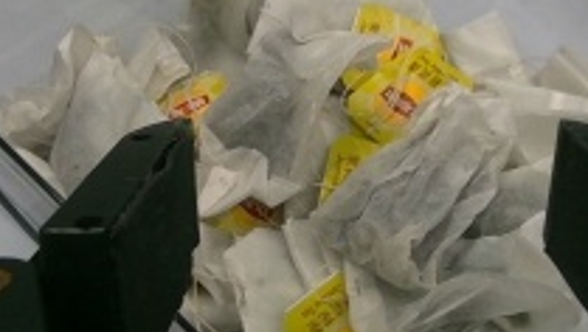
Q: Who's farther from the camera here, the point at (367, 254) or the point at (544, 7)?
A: That's the point at (544, 7).
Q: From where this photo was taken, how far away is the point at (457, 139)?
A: The camera is 5.9 inches from the point at (457, 139).
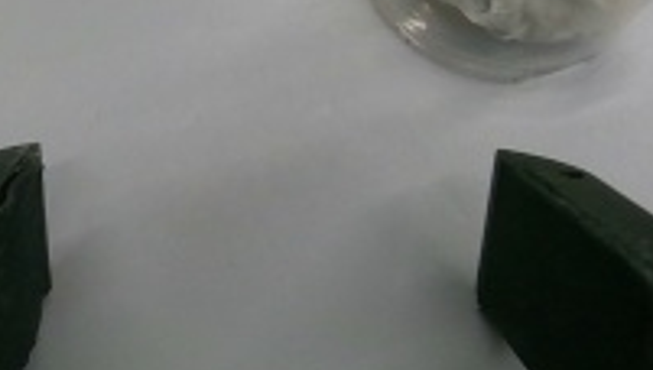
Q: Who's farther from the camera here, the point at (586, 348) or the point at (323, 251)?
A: That's the point at (323, 251).
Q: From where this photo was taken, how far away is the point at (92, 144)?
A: The camera is 4.5 inches from the point at (92, 144).
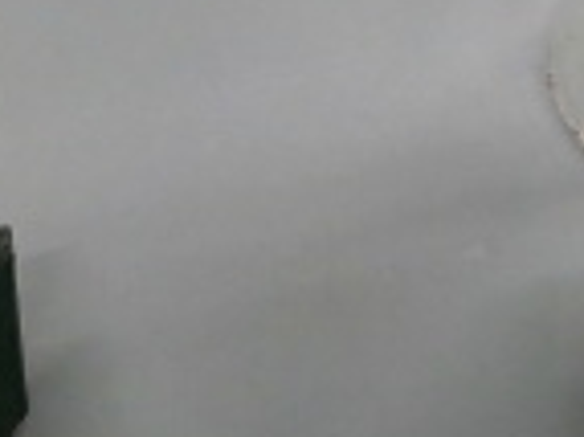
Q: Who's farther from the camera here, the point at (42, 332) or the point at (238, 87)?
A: That's the point at (238, 87).
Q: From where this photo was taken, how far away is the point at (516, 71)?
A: The camera is 5.2 inches from the point at (516, 71).
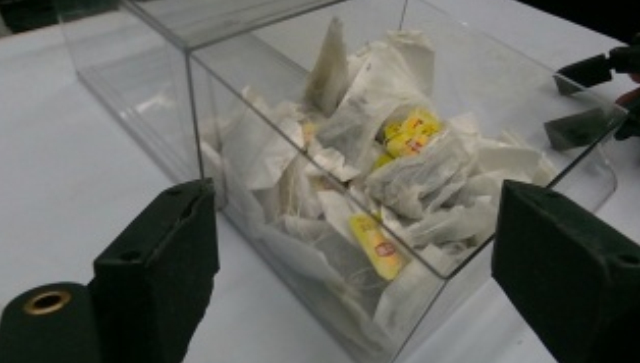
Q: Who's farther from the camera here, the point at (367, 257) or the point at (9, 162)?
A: That's the point at (9, 162).
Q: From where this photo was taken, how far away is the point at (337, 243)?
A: The camera is 7.6 inches from the point at (337, 243).
